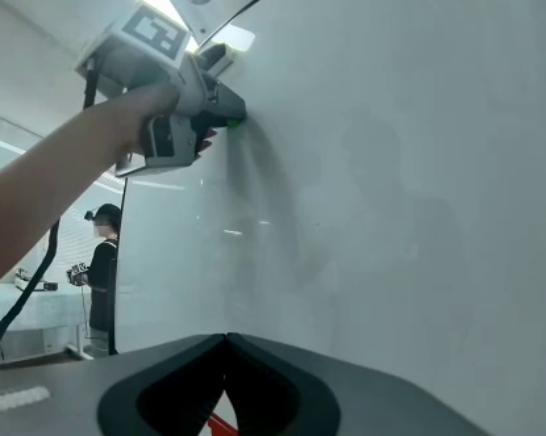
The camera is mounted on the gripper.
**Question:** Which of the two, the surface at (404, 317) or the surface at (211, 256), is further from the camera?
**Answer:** That would be the surface at (211, 256).

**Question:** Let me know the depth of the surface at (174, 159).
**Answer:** Somewhere near 16.5 centimetres.

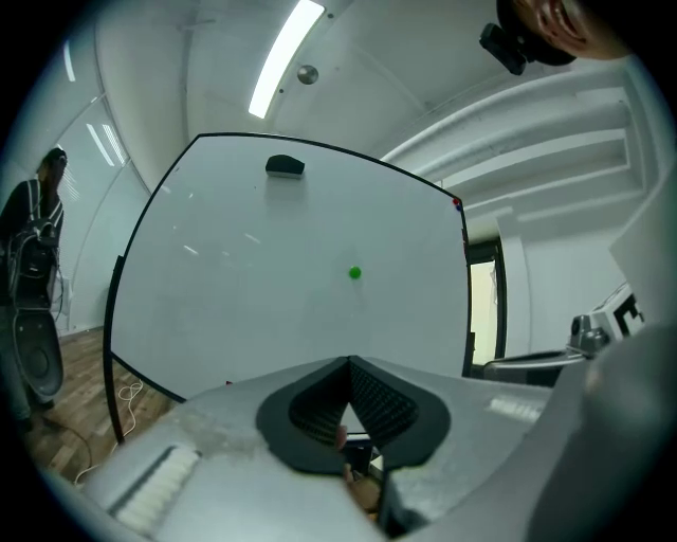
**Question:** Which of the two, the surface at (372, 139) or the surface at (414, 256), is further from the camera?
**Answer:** That would be the surface at (372, 139).

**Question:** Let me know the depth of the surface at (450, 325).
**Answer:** Somewhere near 44.4 centimetres.

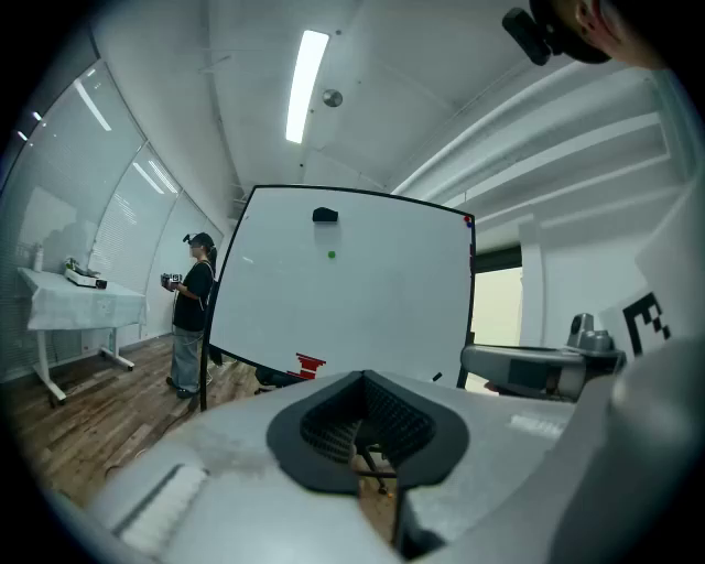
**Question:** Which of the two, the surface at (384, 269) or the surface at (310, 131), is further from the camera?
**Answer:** That would be the surface at (310, 131).

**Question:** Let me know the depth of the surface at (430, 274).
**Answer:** Somewhere near 66.4 centimetres.

